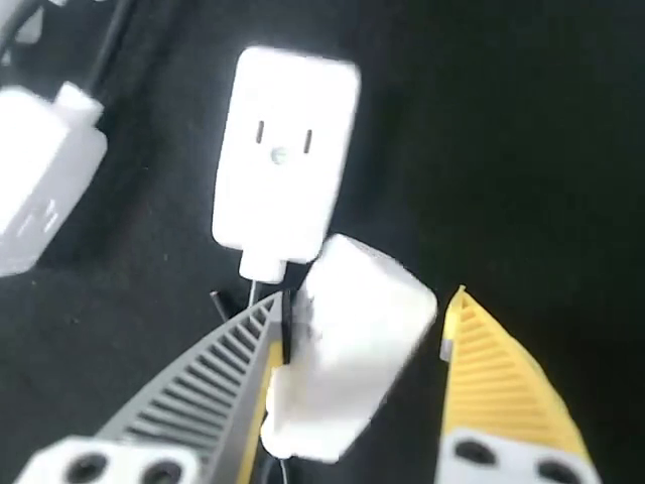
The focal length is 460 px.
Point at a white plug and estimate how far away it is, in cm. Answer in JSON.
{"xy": [289, 123], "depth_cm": 9.8}
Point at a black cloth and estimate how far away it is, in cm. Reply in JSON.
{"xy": [496, 166], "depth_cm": 11.8}
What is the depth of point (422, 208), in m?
0.12
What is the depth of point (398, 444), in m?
0.13
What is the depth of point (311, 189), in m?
0.10
